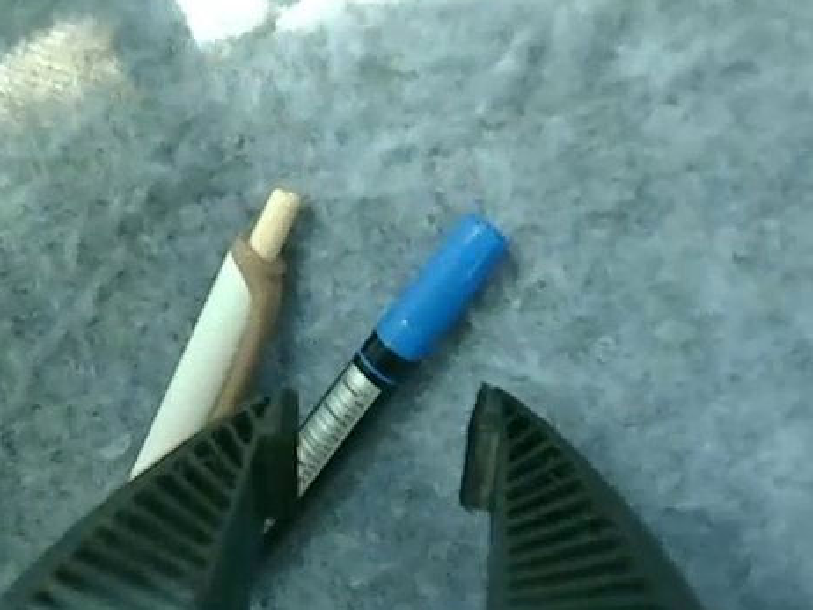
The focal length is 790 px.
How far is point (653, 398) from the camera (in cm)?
13.2
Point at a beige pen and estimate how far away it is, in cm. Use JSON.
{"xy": [219, 354], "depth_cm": 14.1}
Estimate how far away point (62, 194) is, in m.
0.154
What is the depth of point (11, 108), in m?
0.154
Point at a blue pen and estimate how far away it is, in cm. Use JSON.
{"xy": [414, 315], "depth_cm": 13.1}
